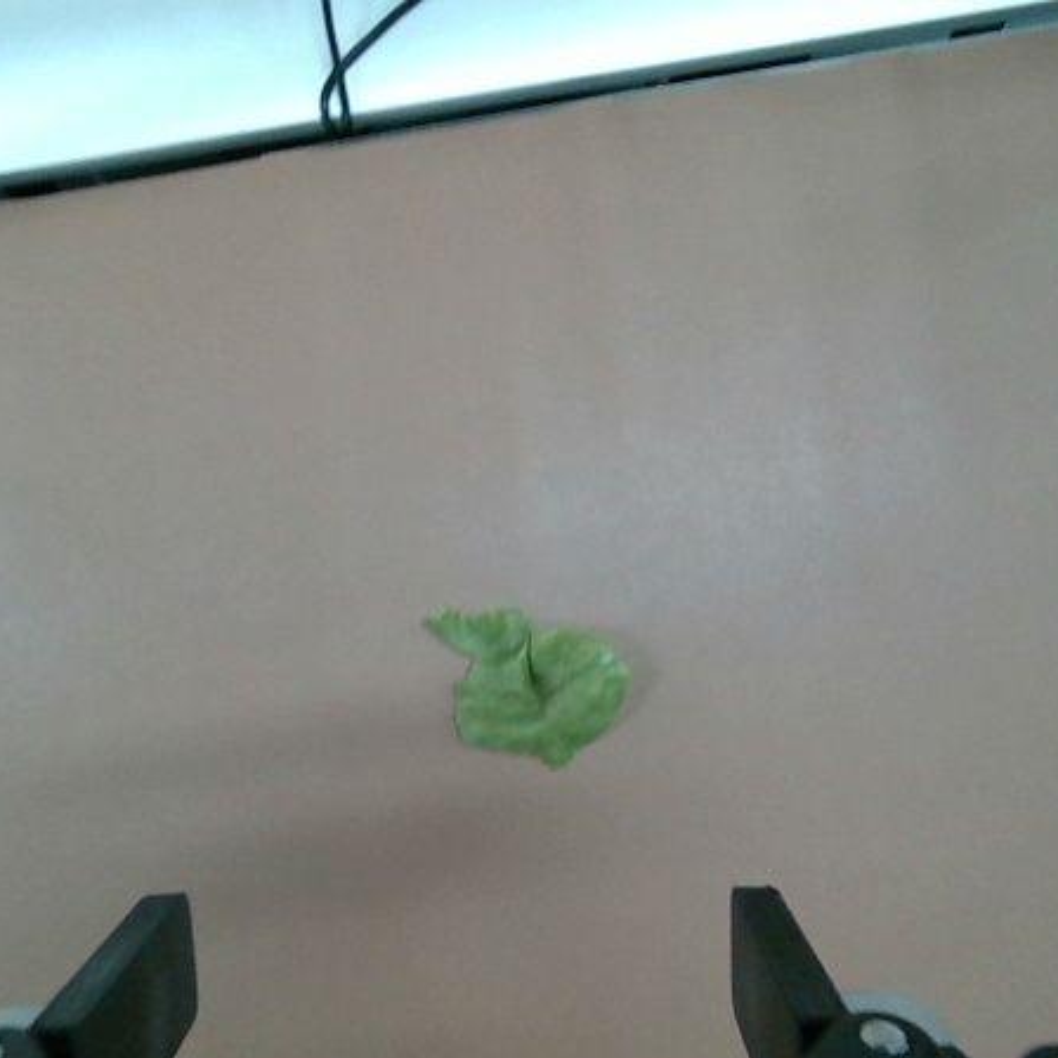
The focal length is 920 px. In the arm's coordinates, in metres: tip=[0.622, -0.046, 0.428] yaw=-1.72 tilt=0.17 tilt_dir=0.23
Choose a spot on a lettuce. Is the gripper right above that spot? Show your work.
Lettuce: pixel (530, 686)
Spot straight below the gripper: (545, 688)
Error right in the image ≈ -0.009 m
Error up in the image ≈ 0.003 m
Image right, in the arm's axes = (cos(yaw), sin(yaw)) = (cos(-1.72), sin(-1.72)) = (-0.149, -0.989)
Image up, in the arm's axes = (-sin(yaw), cos(yaw)) = (0.989, -0.149)
Move = error right * image right + error up * image up = -0.009 * (-0.149, -0.989) + 0.003 * (0.989, -0.149) = (0.004, 0.008) m
Target = tip + move = (0.622, -0.046) + (0.004, 0.008) = (0.626, -0.038) m
Distance to move = sqrt(0.004^2 + 0.008^2) = 0.009 m
Lined up (within 0.02 m)? 0.009 < 0.02, so yes
